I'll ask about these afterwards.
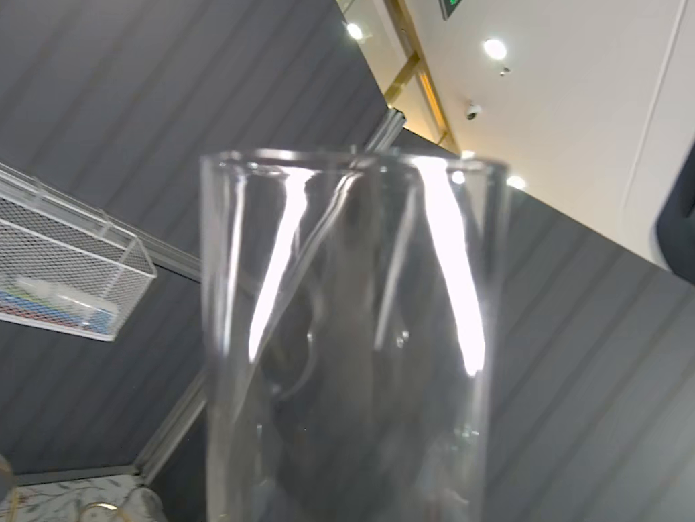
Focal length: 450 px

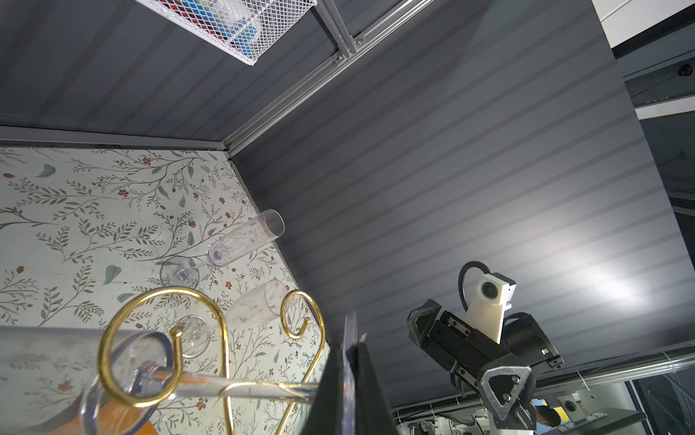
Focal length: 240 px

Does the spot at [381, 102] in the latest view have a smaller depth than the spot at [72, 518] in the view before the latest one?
Yes

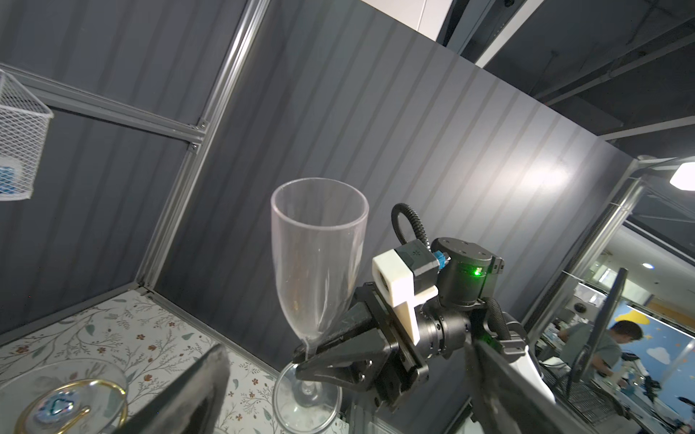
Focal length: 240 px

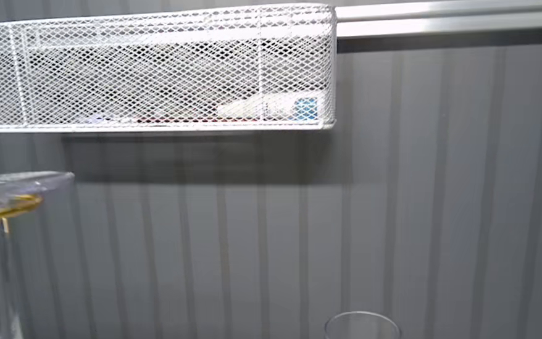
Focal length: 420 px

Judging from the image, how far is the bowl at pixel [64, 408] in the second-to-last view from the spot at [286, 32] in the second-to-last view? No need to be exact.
About 74 cm

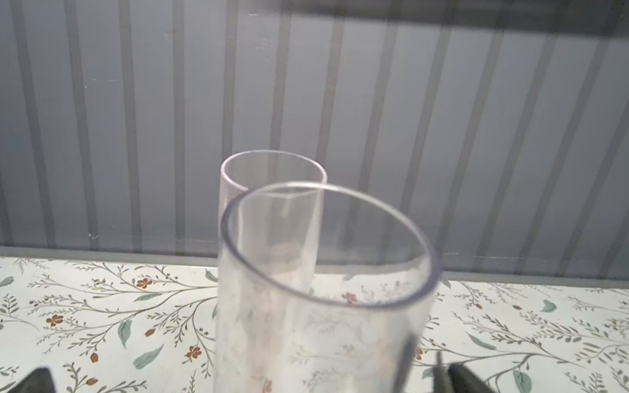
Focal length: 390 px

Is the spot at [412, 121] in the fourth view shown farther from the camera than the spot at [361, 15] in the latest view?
Yes

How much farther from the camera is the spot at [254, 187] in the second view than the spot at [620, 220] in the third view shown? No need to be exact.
24 cm

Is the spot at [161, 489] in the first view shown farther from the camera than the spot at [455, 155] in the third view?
Yes

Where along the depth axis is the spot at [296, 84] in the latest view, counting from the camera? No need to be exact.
About 43 cm

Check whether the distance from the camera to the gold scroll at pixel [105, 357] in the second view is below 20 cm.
Yes

